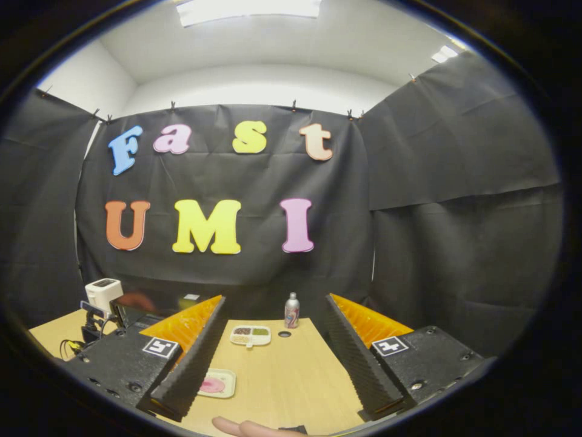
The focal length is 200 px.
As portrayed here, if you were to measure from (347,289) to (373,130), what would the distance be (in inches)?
50.97

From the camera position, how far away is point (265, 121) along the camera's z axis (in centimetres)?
120.9

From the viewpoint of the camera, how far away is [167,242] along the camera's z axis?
83.9 cm

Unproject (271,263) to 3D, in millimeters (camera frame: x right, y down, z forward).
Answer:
(-98, 270, 994)

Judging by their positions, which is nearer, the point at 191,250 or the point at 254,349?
the point at 254,349

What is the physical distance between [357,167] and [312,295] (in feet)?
3.284

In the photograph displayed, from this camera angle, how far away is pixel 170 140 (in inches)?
36.71

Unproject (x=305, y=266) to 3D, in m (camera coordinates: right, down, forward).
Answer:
(0.083, 0.301, 1.058)

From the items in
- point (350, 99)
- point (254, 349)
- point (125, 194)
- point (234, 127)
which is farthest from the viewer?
point (350, 99)

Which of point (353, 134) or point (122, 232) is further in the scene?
point (353, 134)

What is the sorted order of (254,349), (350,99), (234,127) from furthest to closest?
(350,99) > (234,127) > (254,349)

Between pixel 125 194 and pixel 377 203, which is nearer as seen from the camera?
pixel 125 194

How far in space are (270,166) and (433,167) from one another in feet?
3.098

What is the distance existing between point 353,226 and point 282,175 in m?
0.559

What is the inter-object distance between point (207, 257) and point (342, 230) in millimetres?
789

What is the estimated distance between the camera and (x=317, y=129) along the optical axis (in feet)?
4.326

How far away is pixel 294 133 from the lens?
4.108 feet

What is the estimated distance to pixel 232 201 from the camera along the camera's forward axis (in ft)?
3.297

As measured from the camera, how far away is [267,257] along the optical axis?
3.263ft

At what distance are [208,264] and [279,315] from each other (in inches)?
19.66

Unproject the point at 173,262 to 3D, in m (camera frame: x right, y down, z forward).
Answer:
(-0.585, 0.251, 0.827)

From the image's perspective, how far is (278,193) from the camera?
1.097 meters

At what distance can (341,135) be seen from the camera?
1348 millimetres
